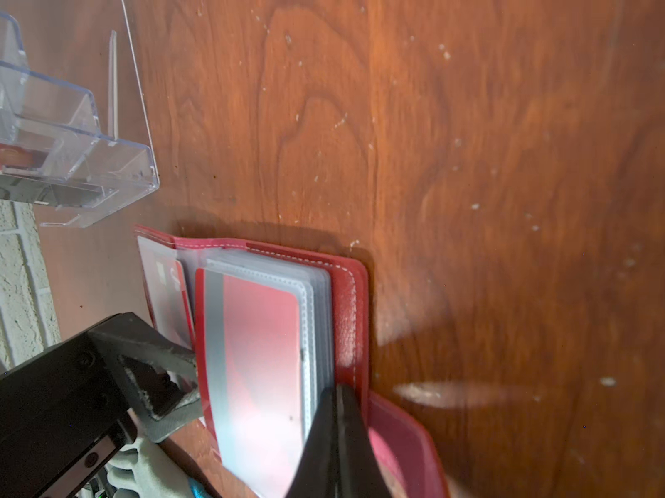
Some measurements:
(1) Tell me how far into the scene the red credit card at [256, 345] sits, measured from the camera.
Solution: 9.8 cm
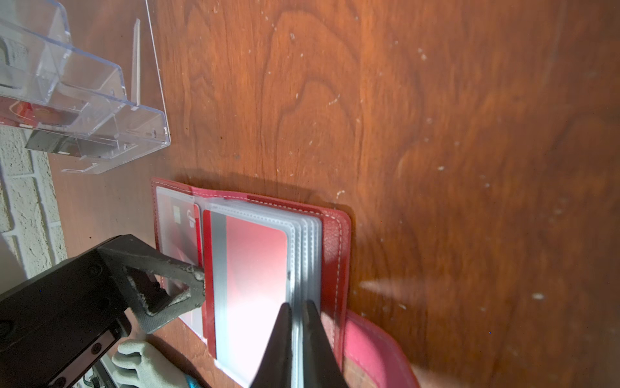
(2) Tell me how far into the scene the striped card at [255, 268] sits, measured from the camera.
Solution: 10.4 cm
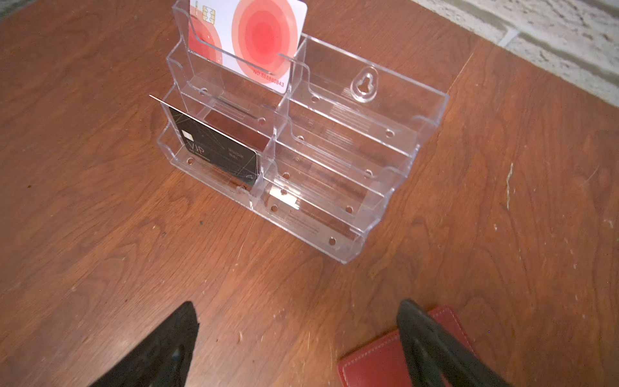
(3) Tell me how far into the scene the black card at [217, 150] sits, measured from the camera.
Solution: 19.7 cm
